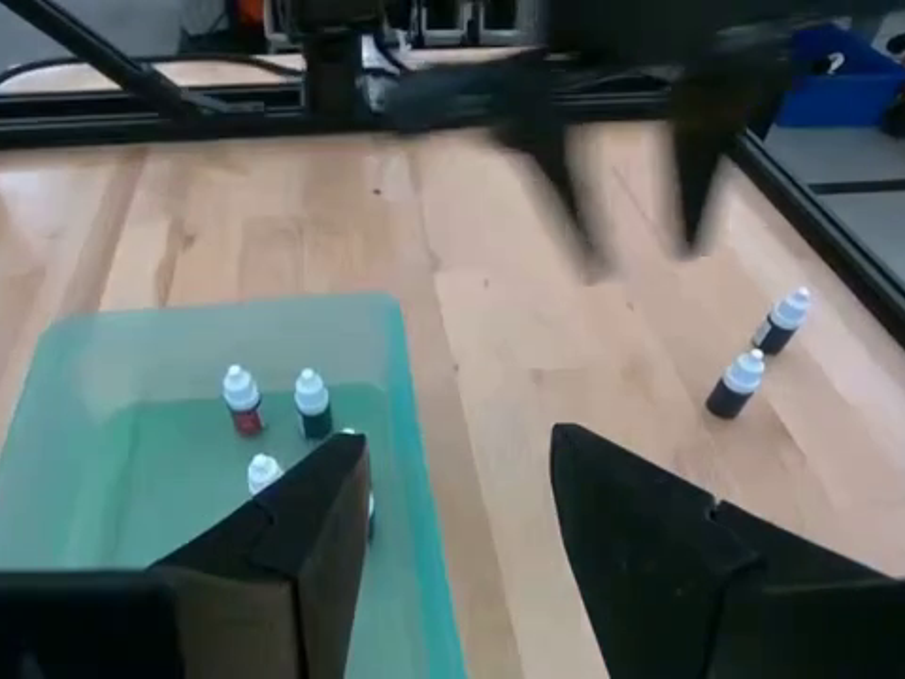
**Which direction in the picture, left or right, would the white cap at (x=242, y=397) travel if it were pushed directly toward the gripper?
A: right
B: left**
A

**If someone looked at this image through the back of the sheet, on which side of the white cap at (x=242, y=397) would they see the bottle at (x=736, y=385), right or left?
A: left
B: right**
A

